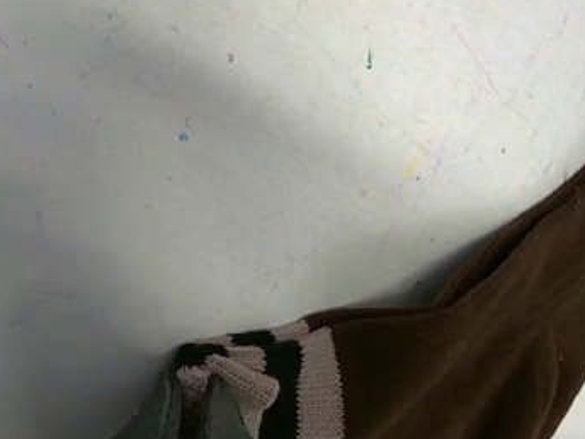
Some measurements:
> Does the dark brown fabric sock lie closer than 20 millimetres to the tips of the claw?
[A] Yes [B] No
B
